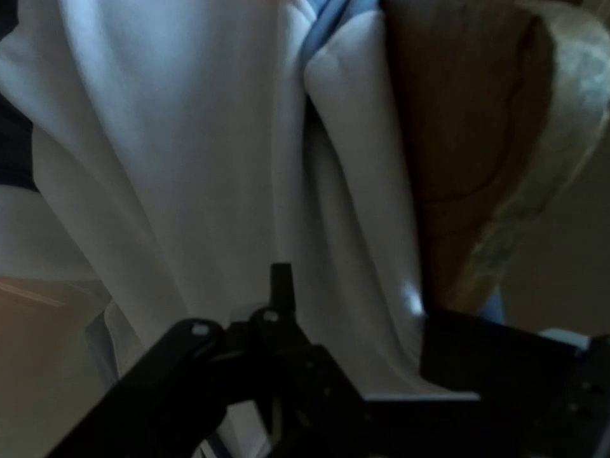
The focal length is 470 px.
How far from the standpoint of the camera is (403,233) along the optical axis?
158mm

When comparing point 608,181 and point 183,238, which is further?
point 608,181

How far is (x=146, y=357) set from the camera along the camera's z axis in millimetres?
104

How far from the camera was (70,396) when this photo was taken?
3.334 feet

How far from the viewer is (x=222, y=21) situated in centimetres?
25.1

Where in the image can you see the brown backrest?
[476, 127]

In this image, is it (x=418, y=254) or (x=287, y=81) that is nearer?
(x=418, y=254)

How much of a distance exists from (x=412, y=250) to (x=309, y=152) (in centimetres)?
6.0

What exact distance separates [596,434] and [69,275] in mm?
448

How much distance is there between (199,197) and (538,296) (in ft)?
2.334

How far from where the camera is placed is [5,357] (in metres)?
1.055

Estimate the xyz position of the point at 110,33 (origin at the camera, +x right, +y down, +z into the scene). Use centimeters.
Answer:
(-11.8, -11.8, 27.5)

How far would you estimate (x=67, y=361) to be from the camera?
1.086 metres

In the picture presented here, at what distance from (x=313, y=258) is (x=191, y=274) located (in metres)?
0.103

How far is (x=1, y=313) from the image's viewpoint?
1.154 m

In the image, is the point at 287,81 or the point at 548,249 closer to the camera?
the point at 287,81

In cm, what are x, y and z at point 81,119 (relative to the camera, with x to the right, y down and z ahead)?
(-15.3, -7.5, 30.9)

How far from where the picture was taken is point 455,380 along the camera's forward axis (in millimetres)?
138
